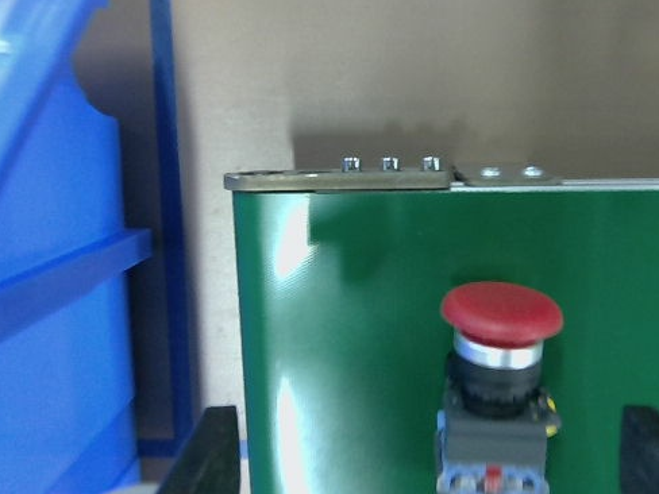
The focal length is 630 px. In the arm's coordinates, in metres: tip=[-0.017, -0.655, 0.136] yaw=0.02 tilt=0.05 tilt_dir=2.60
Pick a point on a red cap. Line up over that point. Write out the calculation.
Red cap: pixel (496, 313)
Where the gripper would land: (430, 335)
Offset right in the picture ≈ 0.023 m
Offset up in the picture ≈ 0.011 m
Picture right, in the arm's axes = (cos(yaw), sin(yaw)) = (cos(0.02), sin(0.02)) = (1.000, 0.020)
Picture up, in the arm's axes = (-sin(yaw), cos(yaw)) = (-0.020, 1.000)
Move = offset right × picture right + offset up × picture up = 0.023 × (1.000, 0.020) + 0.011 × (-0.020, 1.000) = (0.023, 0.011) m
Goal = tip + move = (-0.017, -0.655) + (0.023, 0.011) = (0.006, -0.644) m
Length of the move = √(0.023² + 0.011²) = 0.025 m
Lined up to begin with (within 0.02 m)? 0.025 ≥ 0.02, so no
